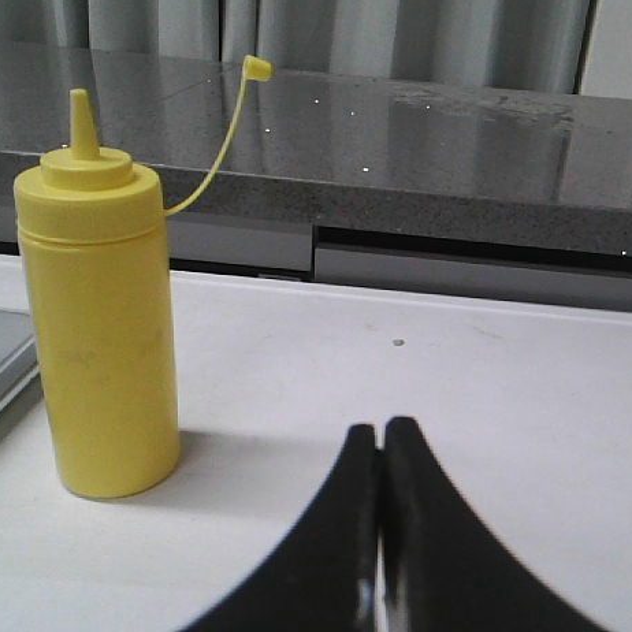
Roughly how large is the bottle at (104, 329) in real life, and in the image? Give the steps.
True span ~ 19.8 cm
Edge pixels: (73, 91), (127, 495)
Apparent span = sqrt((127 - 73)**2 + (495 - 91)**2) = 408 px
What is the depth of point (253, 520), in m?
0.345
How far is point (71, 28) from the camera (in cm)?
112.2
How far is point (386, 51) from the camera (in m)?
1.110
